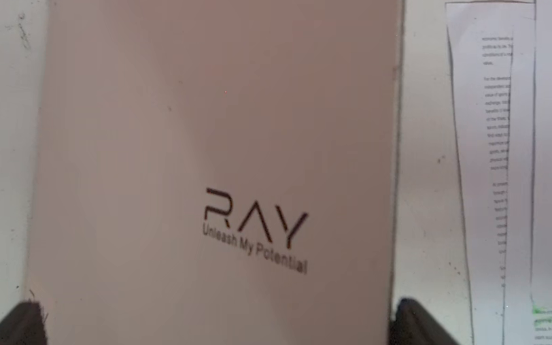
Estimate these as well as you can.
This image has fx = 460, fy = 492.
1. camera to the point at (421, 211) distance pls
No need to be exact.
About 40 cm.
2. Which is nearer in depth, the point at (213, 192) or the point at (0, 298)?
The point at (213, 192), it seems.
3. Which is the far one, the point at (460, 207) or the point at (348, 339)?
That would be the point at (460, 207).
4. What's the depth to the point at (388, 273)? No need to be exact.
The camera is 9 cm from the point at (388, 273).
5. Quick check: how far is the point at (348, 339) from the point at (339, 92)? No need to be exact.
About 4 cm, straight-line.
6. Give me the depth of the point at (339, 92). No need to be exact.
Somewhere near 9 cm.
7. The point at (213, 192) to the point at (421, 211), how far? No need to be exact.
approx 30 cm
